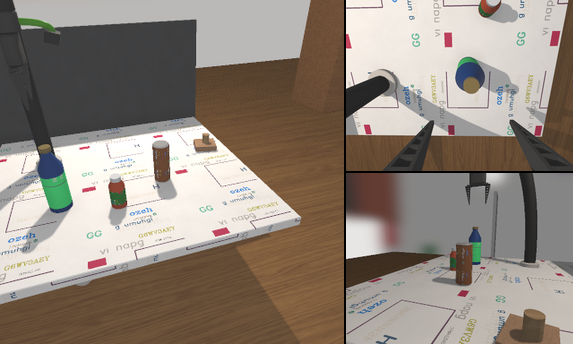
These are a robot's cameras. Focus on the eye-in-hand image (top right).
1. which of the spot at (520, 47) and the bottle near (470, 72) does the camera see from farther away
the spot at (520, 47)
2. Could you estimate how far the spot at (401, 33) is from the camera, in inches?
16 inches
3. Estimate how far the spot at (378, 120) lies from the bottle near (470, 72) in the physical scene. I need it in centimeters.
42 centimeters
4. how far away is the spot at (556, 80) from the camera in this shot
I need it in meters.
1.11 meters
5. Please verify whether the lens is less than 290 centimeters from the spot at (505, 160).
yes
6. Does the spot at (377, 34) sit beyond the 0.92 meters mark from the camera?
no
